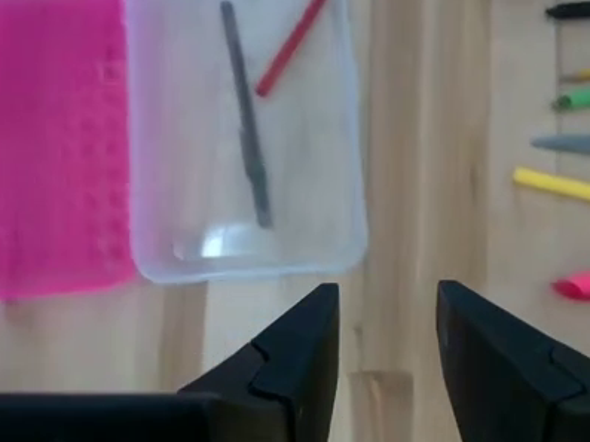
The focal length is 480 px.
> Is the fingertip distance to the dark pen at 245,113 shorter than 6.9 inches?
nope
